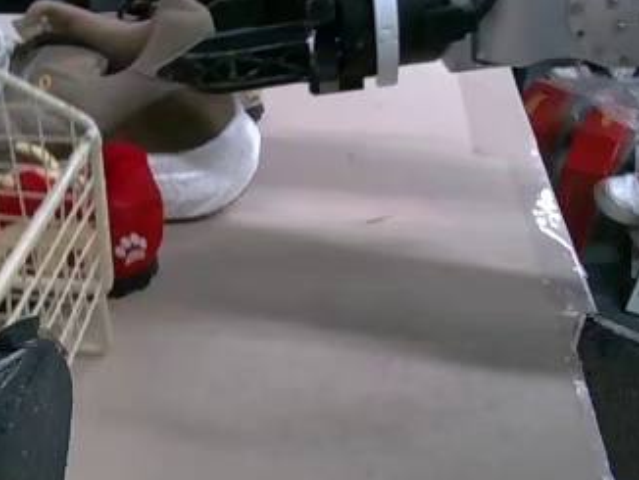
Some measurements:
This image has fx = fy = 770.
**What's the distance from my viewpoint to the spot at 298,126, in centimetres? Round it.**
approximately 53 centimetres

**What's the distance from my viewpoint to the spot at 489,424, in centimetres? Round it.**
approximately 32 centimetres

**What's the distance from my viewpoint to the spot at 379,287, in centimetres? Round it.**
approximately 39 centimetres

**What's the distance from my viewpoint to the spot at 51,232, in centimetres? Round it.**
approximately 29 centimetres

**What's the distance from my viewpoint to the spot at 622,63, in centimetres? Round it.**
approximately 36 centimetres

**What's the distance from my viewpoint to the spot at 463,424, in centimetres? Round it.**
approximately 32 centimetres

